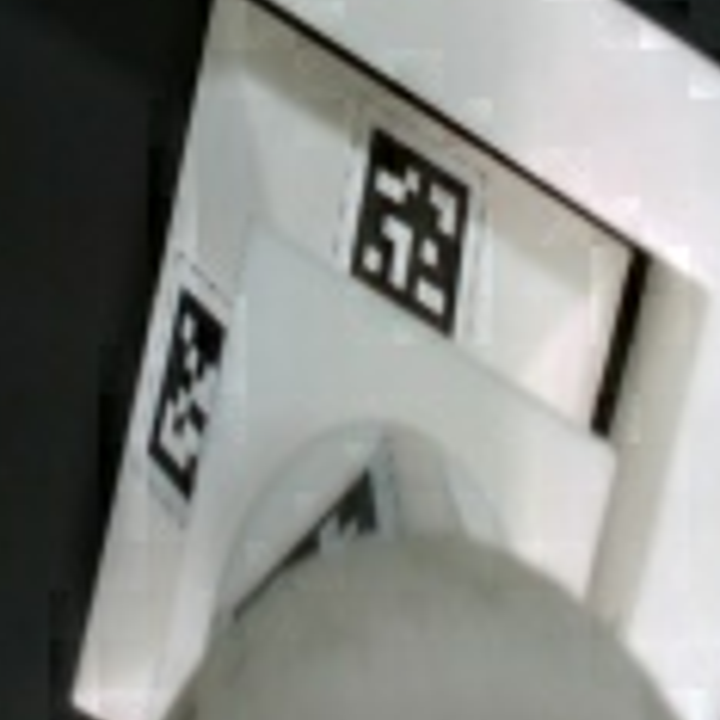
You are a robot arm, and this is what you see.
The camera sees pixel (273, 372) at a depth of 13.1 cm.
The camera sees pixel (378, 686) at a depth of 6.7 cm.
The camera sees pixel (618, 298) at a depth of 18.0 cm.
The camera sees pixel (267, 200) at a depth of 17.2 cm.
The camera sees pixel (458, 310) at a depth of 17.4 cm.
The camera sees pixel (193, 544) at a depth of 13.4 cm.
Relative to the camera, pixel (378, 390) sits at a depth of 13.2 cm.
